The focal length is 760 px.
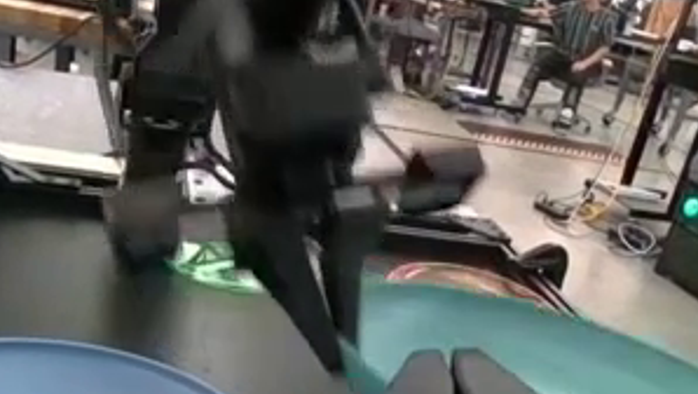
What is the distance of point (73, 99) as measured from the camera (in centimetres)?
155.5

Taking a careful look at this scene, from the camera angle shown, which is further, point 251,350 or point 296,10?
point 251,350

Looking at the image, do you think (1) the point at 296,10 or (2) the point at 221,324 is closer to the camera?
(1) the point at 296,10

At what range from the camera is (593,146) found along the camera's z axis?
5.01 m

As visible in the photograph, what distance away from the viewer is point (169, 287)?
1.903 feet

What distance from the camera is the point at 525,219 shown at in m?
4.01

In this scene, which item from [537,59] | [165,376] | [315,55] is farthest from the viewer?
[537,59]

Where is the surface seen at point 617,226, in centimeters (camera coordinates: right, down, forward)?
(142.2, 15.7, 401.8)

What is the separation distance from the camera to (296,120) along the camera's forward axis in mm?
327

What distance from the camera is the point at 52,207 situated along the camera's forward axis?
2.225ft

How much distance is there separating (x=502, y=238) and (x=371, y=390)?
1.700 ft

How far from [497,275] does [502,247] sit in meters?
0.07

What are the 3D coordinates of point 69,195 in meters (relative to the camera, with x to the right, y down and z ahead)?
(-0.247, 0.000, 0.680)

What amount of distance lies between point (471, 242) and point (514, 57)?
4751mm

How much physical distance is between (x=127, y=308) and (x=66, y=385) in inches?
5.79

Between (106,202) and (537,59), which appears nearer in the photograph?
(106,202)

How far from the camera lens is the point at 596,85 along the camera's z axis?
17.094 ft

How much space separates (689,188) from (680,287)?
47.6 centimetres

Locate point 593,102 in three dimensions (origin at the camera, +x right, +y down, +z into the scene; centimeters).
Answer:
(166.3, -63.7, 523.0)

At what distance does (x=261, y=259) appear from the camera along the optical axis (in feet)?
1.12

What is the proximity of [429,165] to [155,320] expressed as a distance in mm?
253

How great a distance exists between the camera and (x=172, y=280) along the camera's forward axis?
594 millimetres

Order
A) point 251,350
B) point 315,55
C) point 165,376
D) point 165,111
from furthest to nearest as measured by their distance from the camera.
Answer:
1. point 165,111
2. point 251,350
3. point 165,376
4. point 315,55
